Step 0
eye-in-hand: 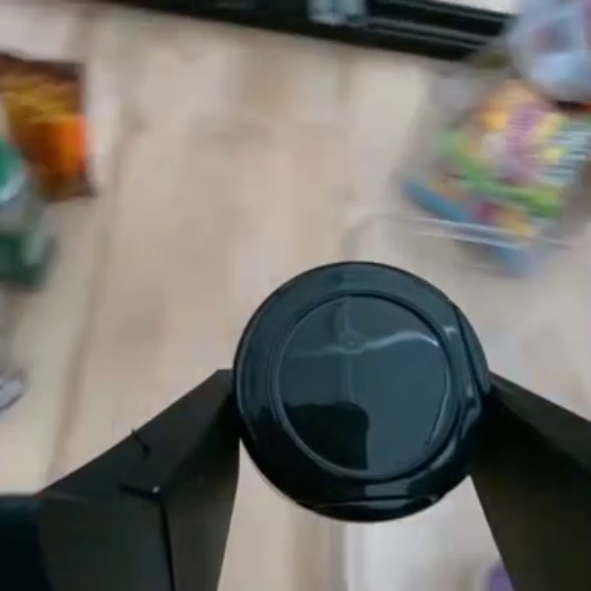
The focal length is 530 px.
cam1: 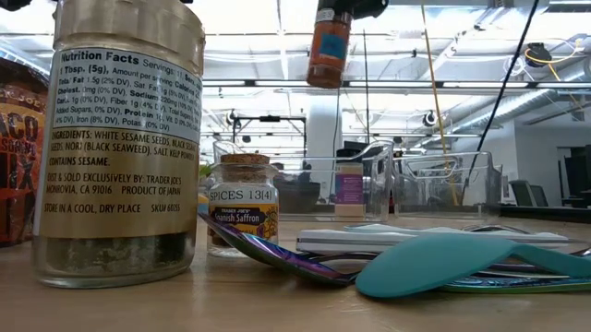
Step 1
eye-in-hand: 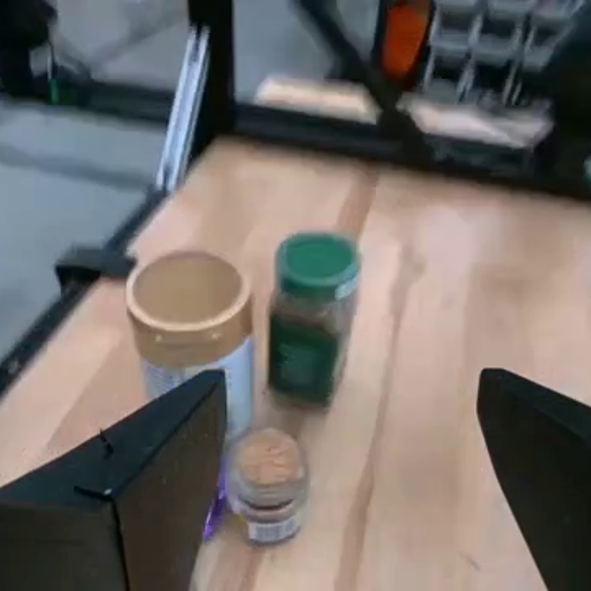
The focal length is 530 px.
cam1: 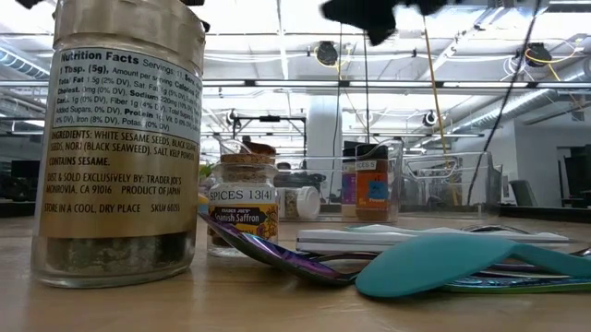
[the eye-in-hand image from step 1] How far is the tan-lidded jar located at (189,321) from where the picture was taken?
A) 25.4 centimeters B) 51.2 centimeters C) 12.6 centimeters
A
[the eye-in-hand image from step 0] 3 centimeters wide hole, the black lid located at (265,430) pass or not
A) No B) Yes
A
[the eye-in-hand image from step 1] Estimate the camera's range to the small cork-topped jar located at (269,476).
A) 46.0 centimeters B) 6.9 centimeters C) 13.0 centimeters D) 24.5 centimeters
D
